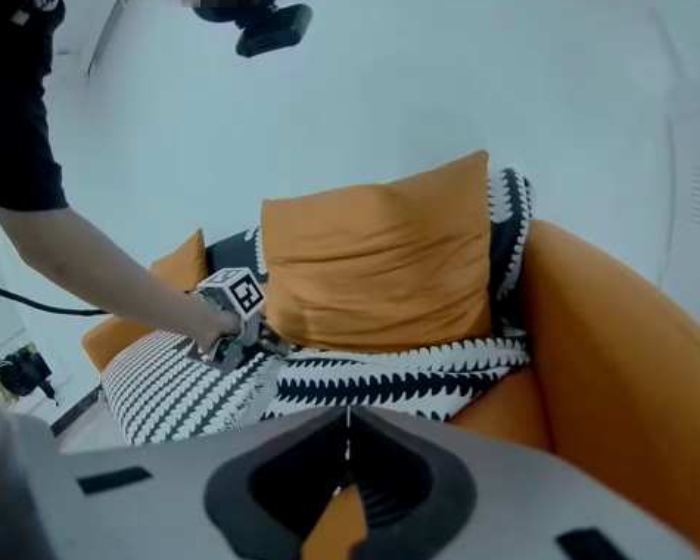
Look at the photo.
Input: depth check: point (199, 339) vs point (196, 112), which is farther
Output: Point (196, 112).
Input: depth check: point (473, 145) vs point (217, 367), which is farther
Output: Point (473, 145).
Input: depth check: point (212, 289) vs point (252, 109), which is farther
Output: Point (252, 109).
